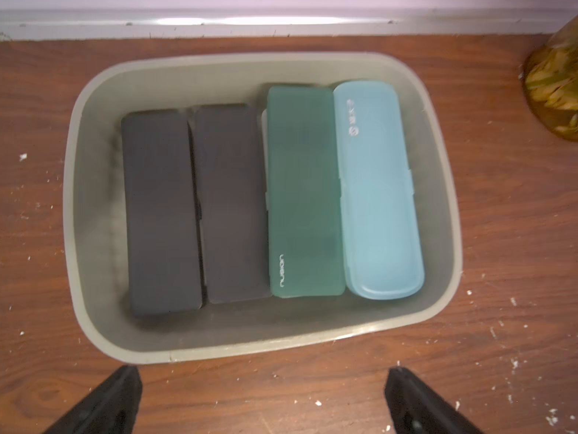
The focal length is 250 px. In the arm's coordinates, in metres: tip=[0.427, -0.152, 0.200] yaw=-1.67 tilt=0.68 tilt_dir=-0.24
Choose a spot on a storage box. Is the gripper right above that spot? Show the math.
Storage box: pixel (271, 323)
Going straight down, the gripper lands at: (242, 308)
Gap right in the picture ≈ 0.027 m
Gap up in the picture ≈ -0.010 m
Picture right, in the arm's axes = (cos(yaw), sin(yaw)) = (cos(-1.67), sin(-1.67)) = (-0.099, -0.995)
Picture up, in the arm's axes = (-sin(yaw), cos(yaw)) = (0.995, -0.099)
Move = gap right × picture right + gap up × picture up = 0.027 × (-0.099, -0.995) + (-0.010) × (0.995, -0.099) = (-0.013, -0.026) m
New position = tip + move = (0.427, -0.152) + (-0.013, -0.026) = (0.414, -0.178) m
Distance to move = √((-0.013)² + (-0.026)²) = 0.029 m
Lined up (within 0.02 m)? 0.029 ≥ 0.02, so no
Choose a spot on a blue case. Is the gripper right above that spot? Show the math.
Blue case: pixel (381, 237)
Going straight down, the gripper lands at: (242, 308)
Gap right in the picture ≈ 0.138 m
Gap up in the picture ≈ 0.069 m
Picture right, in the arm's axes = (cos(yaw), sin(yaw)) = (cos(-1.67), sin(-1.67)) = (-0.099, -0.995)
Picture up, in the arm's axes = (-sin(yaw), cos(yaw)) = (0.995, -0.099)
Move = gap right × picture right + gap up × picture up = 0.138 × (-0.099, -0.995) + 0.069 × (0.995, -0.099) = (0.055, -0.144) m
New position = tip + move = (0.427, -0.152) + (0.055, -0.144) = (0.482, -0.296) m
Distance to move = √(0.055² + (-0.144)²) = 0.154 m
Lined up (within 0.02 m)? 0.154 ≥ 0.02, so no
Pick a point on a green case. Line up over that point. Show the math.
Green case: pixel (303, 163)
Going straight down, the gripper lands at: (242, 308)
Gap right in the picture ≈ 0.057 m
Gap up in the picture ≈ 0.137 m
Picture right, in the arm's axes = (cos(yaw), sin(yaw)) = (cos(-1.67), sin(-1.67)) = (-0.099, -0.995)
Picture up, in the arm's axes = (-sin(yaw), cos(yaw)) = (0.995, -0.099)
Move = gap right × picture right + gap up × picture up = 0.057 × (-0.099, -0.995) + 0.137 × (0.995, -0.099) = (0.131, -0.070) m
New position = tip + move = (0.427, -0.152) + (0.131, -0.070) = (0.558, -0.222) m
Distance to move = √(0.131² + (-0.070)²) = 0.149 m
Already lined up (within 0.02 m)? 0.149 ≥ 0.02, so no
